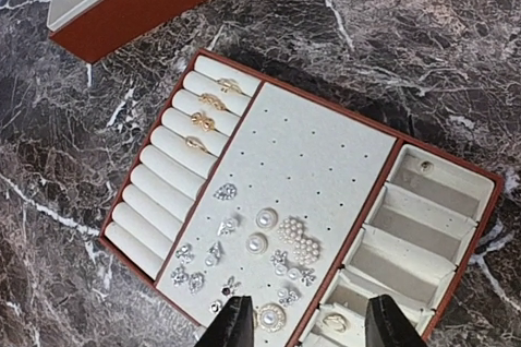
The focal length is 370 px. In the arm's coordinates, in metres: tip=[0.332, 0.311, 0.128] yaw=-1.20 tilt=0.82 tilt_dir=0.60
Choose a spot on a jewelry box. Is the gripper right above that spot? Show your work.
Jewelry box: pixel (264, 192)
Where the gripper would land: (354, 284)
Error right in the image ≈ -0.049 m
Error up in the image ≈ 0.050 m
Image right, in the arm's axes = (cos(yaw), sin(yaw)) = (cos(-1.20), sin(-1.20)) = (0.362, -0.932)
Image up, in the arm's axes = (-sin(yaw), cos(yaw)) = (0.932, 0.362)
Move = error right × image right + error up × image up = -0.049 × (0.362, -0.932) + 0.050 × (0.932, 0.362) = (0.029, 0.064) m
Goal = tip + move = (0.332, 0.311) + (0.029, 0.064) = (0.361, 0.375) m
Length of the move = √(0.029² + 0.064²) = 0.070 m
Lined up (within 0.02 m)? 0.070 ≥ 0.02, so no
